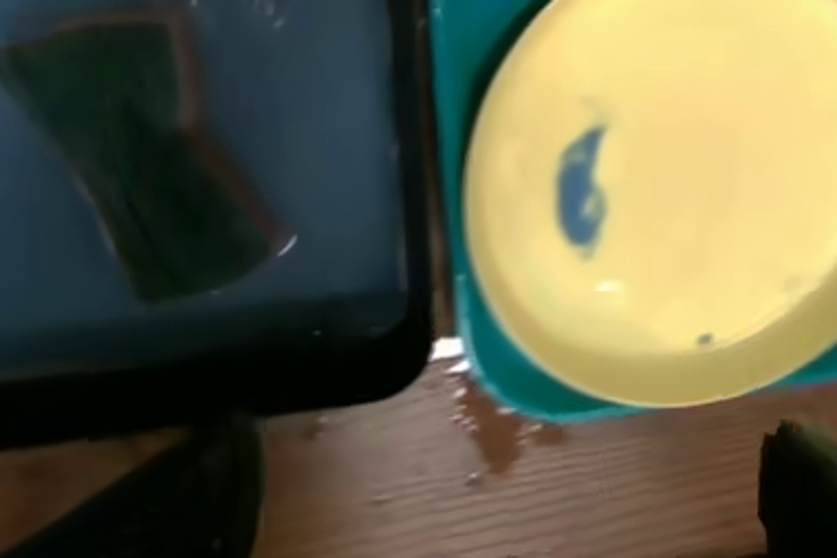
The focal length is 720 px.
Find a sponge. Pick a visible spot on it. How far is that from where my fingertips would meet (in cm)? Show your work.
Where the fingertips would meet: at (507, 450), depth ≈ 9.5 cm
Sponge: at (137, 159), depth ≈ 22.4 cm
Ahead = object depth - fingertip depth = 22.4 - 9.5 = 12.9 cm
Right of the fingertips ≈ -11.8 cm
Down from the fingertips ≈ -4.5 cm
Distance = √(ahead² + right² + down²) = √(12.9² + (-11.8)² + (-4.5)²) = 18.1 cm
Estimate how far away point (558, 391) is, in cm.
29.7
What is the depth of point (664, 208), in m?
0.28
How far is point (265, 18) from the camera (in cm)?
22.7
